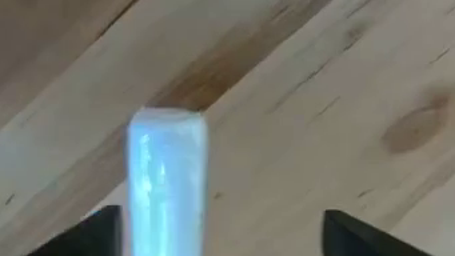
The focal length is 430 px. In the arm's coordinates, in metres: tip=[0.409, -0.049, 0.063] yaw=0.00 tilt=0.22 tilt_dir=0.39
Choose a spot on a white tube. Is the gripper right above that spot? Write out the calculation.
White tube: at (164, 212)
Going straight down, the gripper lands at: (199, 186)
Error right in the picture ≈ -0.012 m
Error up in the picture ≈ -0.008 m
Picture right, in the arm's axes = (cos(yaw), sin(yaw)) = (cos(0.00), sin(0.00)) = (1.000, 0.000)
Picture up, in the arm's axes = (-sin(yaw), cos(yaw)) = (0.000, 1.000)
Move = error right * picture right + error up * picture up = -0.012 * (1.000, 0.000) + (-0.008) * (0.000, 1.000) = (-0.012, -0.008) m
Target = tip + move = (0.409, -0.049) + (-0.012, -0.008) = (0.397, -0.057) m
Distance to move = sqrt((-0.012)^2 + (-0.008)^2) = 0.014 m
Lined up (within 0.02 m)? 0.014 < 0.02, so yes
